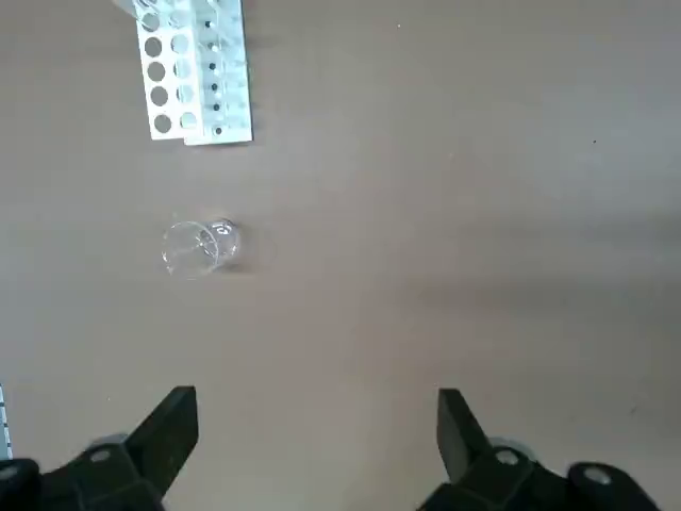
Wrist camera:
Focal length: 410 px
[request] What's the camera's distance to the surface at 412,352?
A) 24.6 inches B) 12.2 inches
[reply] A)
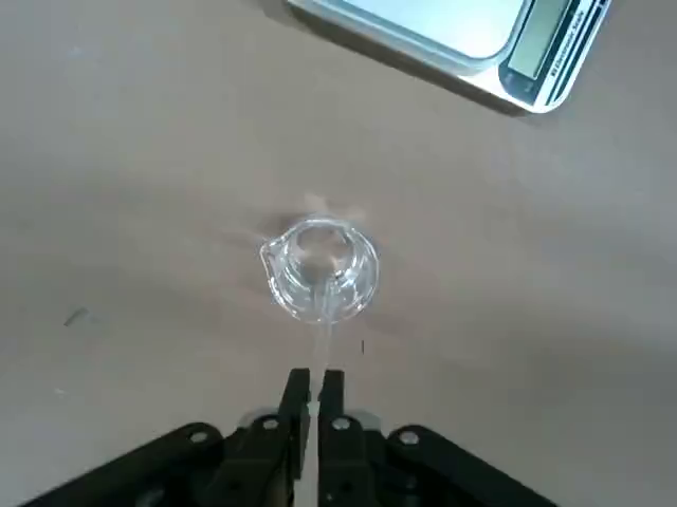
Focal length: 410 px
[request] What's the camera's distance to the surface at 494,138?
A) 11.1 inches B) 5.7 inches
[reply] A)
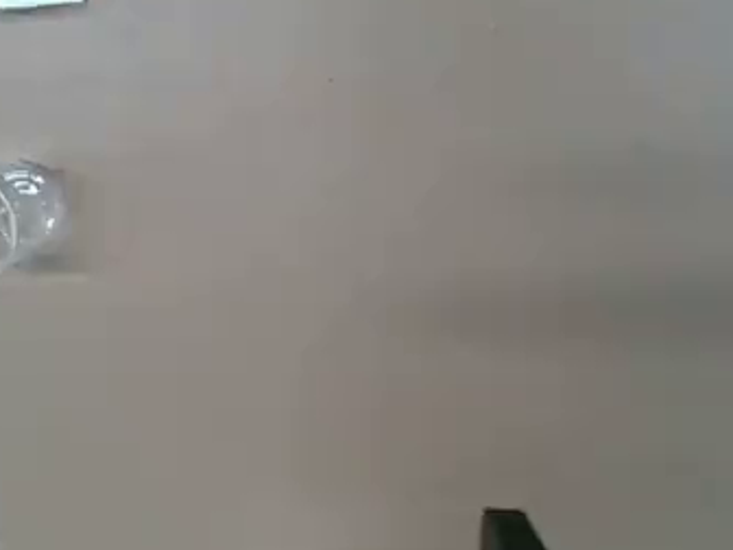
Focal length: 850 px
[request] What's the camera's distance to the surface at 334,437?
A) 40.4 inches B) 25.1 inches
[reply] B)
